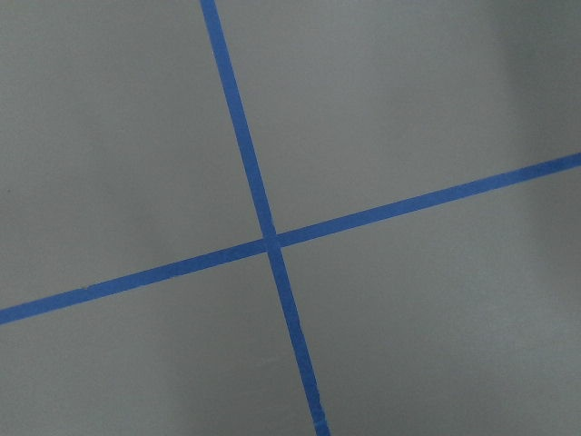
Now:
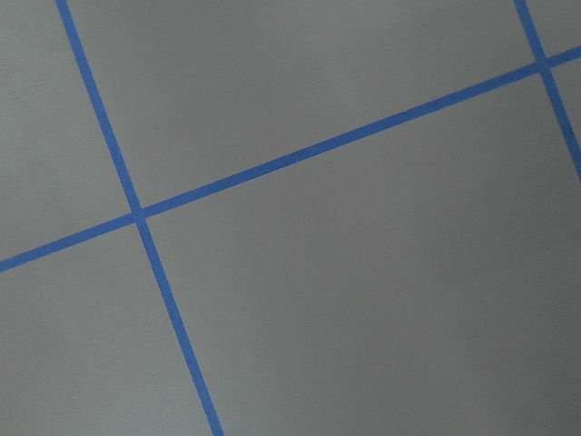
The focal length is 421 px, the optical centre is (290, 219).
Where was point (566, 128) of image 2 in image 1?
[299, 321]
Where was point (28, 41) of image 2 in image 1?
out of view
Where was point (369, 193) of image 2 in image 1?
[38, 385]
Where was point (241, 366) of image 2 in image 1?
out of view
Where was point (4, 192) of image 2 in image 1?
out of view
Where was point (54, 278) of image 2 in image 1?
out of view
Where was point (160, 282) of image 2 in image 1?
out of view
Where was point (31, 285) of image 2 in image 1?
out of view
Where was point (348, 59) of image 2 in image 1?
[20, 208]
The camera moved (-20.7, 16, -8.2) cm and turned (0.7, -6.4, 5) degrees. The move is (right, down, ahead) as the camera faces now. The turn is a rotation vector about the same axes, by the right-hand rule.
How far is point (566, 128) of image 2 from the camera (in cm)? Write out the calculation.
In image 1: (299, 321)
Lens distortion: small
With the camera's turn undone = (299, 321) rotated by (-0.7, 6.4, -5) degrees = (356, 324)
Disparity in x = 356 - 566 = -210 px
Pixels from centre = 356 - 290 = 66 px
Depth = (focal length · move right - pixels from centre · move ahead) / disparity = (421 · (-20.7) - 66 · (-8.2)) / (-210) = (-8714.7 - (-541.2)) / (-210) = -8173.5 / (-210) = 38.9 cm
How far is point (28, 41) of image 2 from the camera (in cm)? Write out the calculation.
In image 1: out of view, so can't triangulate
Depth ≈ 40.2 cm
